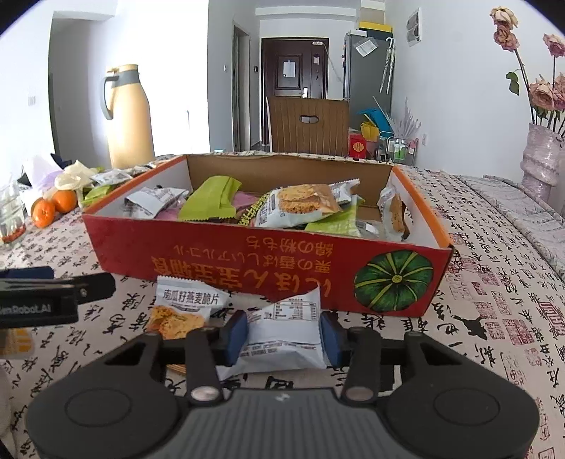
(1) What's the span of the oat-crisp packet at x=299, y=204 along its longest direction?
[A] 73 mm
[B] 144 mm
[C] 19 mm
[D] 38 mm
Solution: [A] 73 mm
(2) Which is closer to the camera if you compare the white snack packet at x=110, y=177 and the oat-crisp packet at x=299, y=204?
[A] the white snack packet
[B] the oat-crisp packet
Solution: [B] the oat-crisp packet
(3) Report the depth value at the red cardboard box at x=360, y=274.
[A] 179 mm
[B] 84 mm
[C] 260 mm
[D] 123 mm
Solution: [A] 179 mm
